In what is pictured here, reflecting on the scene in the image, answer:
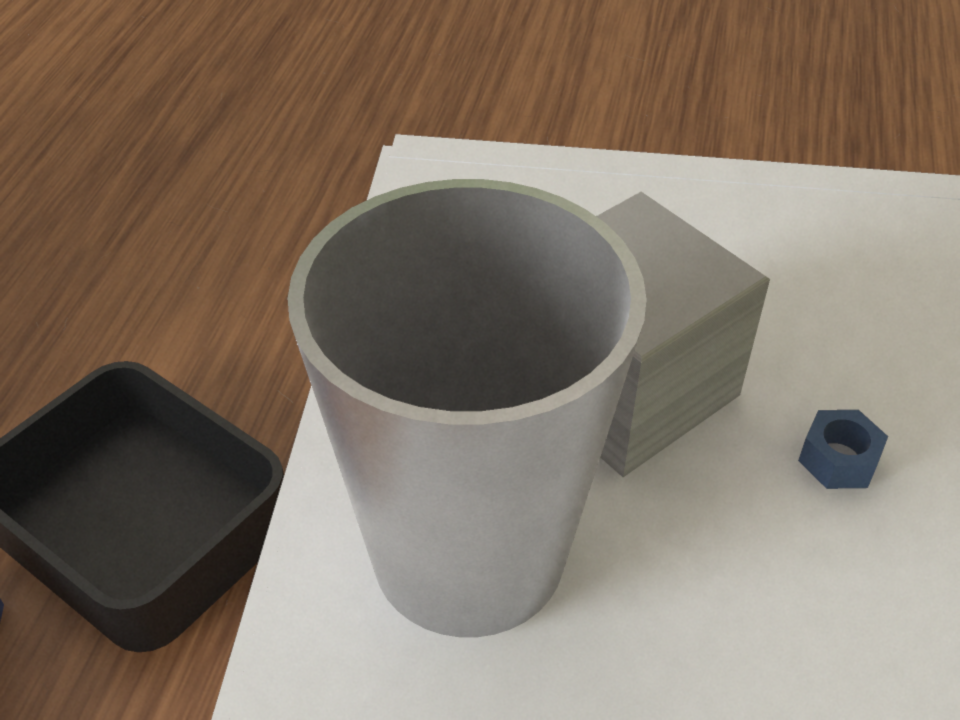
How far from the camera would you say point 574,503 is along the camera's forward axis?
23.8 cm

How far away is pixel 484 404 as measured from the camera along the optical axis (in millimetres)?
280

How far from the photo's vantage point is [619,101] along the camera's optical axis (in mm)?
1130

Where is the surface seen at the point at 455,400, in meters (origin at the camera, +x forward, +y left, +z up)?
(0.280, 0.006, -0.010)

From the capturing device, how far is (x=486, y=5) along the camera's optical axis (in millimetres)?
1260

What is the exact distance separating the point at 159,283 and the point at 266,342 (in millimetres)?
121

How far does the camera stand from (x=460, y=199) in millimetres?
243

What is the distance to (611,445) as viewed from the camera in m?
0.297

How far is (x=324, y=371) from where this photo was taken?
20.4cm

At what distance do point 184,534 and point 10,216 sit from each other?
15.99 inches

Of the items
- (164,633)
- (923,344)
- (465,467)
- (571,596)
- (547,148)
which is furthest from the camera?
(164,633)

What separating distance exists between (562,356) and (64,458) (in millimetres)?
642

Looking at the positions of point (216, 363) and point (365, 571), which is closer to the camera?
point (365, 571)

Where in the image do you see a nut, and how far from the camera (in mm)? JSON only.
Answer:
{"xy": [846, 434], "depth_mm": 307}

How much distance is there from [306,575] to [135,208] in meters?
0.800

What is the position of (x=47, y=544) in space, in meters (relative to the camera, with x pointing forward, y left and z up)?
(0.759, 0.293, -0.125)

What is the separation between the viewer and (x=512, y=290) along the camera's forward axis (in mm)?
256

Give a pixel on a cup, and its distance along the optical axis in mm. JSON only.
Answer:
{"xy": [467, 340], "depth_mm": 268}

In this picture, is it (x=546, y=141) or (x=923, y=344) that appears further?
(x=546, y=141)
